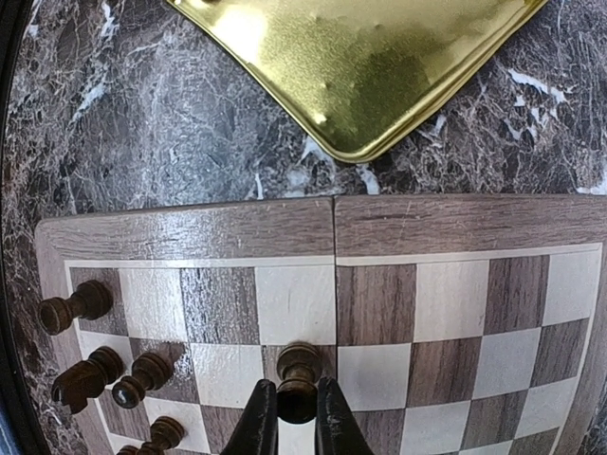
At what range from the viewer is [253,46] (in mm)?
131

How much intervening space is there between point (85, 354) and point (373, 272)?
0.137 m

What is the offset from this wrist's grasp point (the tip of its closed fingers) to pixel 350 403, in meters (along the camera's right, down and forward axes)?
(0.022, 0.018, 0.023)

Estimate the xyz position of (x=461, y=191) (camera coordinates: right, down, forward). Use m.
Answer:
(0.074, -0.016, 0.132)

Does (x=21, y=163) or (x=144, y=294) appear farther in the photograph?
(x=21, y=163)

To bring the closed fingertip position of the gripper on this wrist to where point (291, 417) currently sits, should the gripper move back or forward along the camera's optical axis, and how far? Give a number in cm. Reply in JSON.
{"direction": "back", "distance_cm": 2.2}

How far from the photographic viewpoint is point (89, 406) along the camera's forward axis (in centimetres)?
13.0

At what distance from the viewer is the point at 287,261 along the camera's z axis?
114mm

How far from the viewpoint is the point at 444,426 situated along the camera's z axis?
0.113 meters

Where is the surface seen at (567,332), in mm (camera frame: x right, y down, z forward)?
(120, 46, 103)

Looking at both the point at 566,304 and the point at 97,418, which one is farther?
the point at 97,418

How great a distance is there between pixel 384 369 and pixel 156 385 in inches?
3.60

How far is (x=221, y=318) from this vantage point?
0.118 metres

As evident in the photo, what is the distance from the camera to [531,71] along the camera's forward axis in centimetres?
12.3

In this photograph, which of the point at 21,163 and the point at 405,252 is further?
the point at 21,163

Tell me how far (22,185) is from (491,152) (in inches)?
10.22

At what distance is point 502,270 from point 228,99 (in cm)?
13.5

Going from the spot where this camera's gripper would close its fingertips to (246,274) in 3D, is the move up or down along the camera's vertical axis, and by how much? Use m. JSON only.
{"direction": "up", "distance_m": 0.035}

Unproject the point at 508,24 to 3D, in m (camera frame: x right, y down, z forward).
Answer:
(0.107, -0.102, 0.116)

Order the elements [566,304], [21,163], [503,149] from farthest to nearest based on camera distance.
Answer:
1. [21,163]
2. [503,149]
3. [566,304]

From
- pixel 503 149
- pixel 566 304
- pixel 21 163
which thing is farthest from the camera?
pixel 21 163

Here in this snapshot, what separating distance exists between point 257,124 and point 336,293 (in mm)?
79

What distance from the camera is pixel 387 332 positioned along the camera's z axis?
112 mm

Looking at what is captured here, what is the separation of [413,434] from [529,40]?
0.203 m

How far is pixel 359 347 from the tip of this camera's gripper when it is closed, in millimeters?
32

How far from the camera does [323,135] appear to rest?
132 millimetres

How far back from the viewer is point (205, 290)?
118mm
